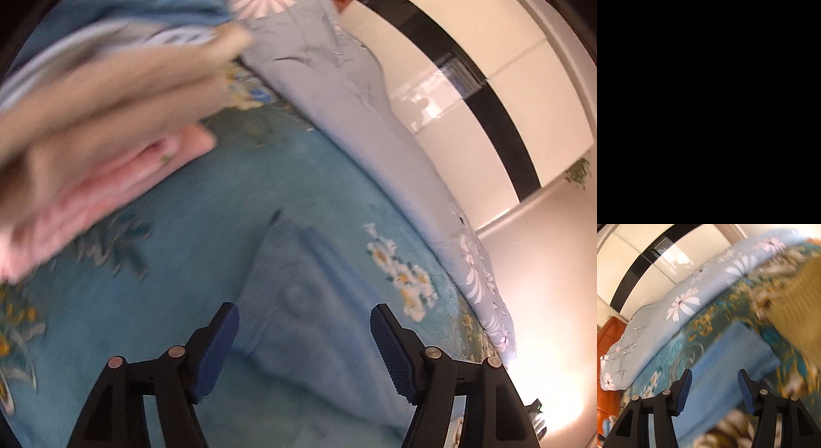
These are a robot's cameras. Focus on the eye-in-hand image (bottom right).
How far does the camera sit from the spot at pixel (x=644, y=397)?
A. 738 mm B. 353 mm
B
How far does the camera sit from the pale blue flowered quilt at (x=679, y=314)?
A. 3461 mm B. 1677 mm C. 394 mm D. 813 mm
C
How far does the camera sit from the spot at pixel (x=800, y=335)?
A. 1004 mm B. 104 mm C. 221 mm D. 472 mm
B
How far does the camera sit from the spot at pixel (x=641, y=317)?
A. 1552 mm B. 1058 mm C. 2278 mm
B
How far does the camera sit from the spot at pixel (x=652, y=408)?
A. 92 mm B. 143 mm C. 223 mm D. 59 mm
D
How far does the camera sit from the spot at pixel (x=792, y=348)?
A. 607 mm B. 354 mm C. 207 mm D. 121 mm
D
